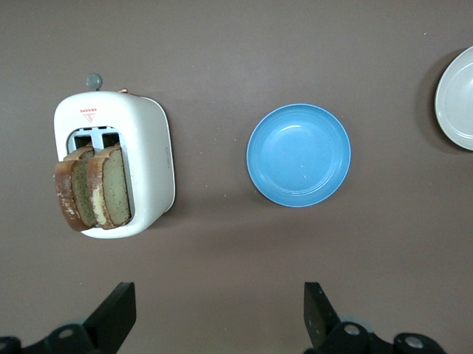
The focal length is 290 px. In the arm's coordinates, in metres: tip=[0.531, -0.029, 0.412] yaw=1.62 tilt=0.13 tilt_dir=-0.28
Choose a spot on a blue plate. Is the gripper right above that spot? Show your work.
Blue plate: at (298, 153)
Spot straight below the gripper: (242, 167)
Error right in the image ≈ 0.111 m
Error up in the image ≈ 0.029 m
Image right, in the arm's axes = (cos(yaw), sin(yaw)) = (cos(1.62), sin(1.62)) = (-0.049, 0.999)
Image up, in the arm's axes = (-sin(yaw), cos(yaw)) = (-0.999, -0.049)
Move = error right · image right + error up · image up = 0.111 · (-0.049, 0.999) + 0.029 · (-0.999, -0.049) = (-0.034, 0.109) m
New position = tip + move = (0.531, -0.029) + (-0.034, 0.109) = (0.497, 0.080) m
Distance to move = √((-0.034)² + 0.109²) = 0.114 m
Lined up (within 0.02 m)? 0.114 ≥ 0.02, so no
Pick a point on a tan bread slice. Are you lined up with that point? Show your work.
Tan bread slice: at (71, 169)
Spot straight below the gripper: (242, 167)
Error right in the image ≈ -0.208 m
Error up in the image ≈ 0.038 m
Image right, in the arm's axes = (cos(yaw), sin(yaw)) = (cos(1.62), sin(1.62)) = (-0.049, 0.999)
Image up, in the arm's axes = (-sin(yaw), cos(yaw)) = (-0.999, -0.049)
Move = error right · image right + error up · image up = -0.208 · (-0.049, 0.999) + 0.038 · (-0.999, -0.049) = (-0.028, -0.210) m
New position = tip + move = (0.531, -0.029) + (-0.028, -0.210) = (0.503, -0.239) m
Distance to move = √((-0.028)² + (-0.210)²) = 0.212 m
Lined up (within 0.02 m)? 0.212 ≥ 0.02, so no
